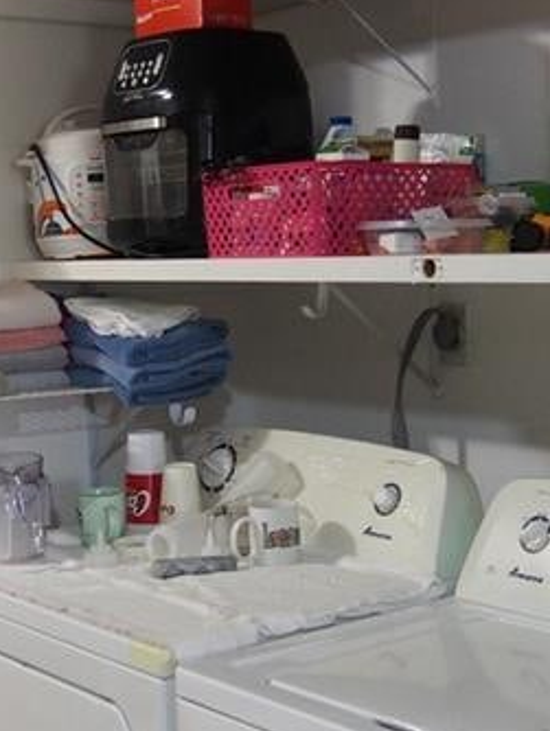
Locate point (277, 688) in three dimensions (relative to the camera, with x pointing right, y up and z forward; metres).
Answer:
(0.00, -0.38, 1.52)

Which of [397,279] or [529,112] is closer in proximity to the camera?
[397,279]

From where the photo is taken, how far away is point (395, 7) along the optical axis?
2.35m

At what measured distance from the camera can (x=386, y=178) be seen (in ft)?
6.27

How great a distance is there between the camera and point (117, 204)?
2.21 m

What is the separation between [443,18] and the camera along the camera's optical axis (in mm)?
2270

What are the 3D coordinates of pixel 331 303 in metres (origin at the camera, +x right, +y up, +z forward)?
(0.11, 0.12, 2.48)

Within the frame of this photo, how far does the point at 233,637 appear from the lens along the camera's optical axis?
1685 mm

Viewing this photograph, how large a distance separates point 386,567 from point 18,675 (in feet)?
1.87

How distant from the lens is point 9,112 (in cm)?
243

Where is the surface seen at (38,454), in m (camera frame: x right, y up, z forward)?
(-0.44, -0.16, 2.40)

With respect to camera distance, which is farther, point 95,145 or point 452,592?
point 95,145

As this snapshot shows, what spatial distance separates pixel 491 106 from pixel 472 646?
96 cm

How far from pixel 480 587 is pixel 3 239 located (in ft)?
3.72

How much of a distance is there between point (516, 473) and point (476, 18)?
771 mm

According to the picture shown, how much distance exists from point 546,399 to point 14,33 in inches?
46.9

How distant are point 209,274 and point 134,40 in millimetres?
459

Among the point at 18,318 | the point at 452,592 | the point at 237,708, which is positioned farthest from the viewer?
the point at 18,318

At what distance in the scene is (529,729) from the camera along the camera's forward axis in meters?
1.38

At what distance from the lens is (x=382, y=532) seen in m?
2.00

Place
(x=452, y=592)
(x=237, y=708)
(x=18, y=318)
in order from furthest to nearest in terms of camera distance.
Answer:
(x=18, y=318), (x=452, y=592), (x=237, y=708)

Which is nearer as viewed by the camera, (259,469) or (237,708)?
(237,708)

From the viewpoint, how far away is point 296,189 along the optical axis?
189 centimetres
